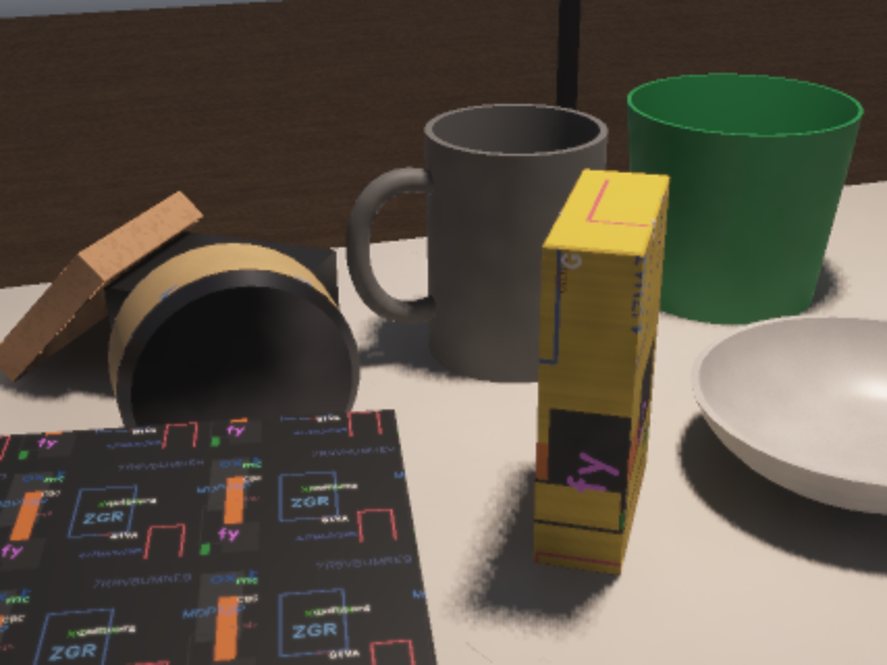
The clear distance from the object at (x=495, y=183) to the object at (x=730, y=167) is 33 mm.
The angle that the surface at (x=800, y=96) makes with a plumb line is 6 deg.
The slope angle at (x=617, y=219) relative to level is 0 deg.
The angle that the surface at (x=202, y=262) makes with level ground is 9 deg.
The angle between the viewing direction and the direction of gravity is 65 deg.
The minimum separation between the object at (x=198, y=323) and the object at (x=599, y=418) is 74 mm.
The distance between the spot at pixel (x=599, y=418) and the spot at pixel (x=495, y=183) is 141 mm.
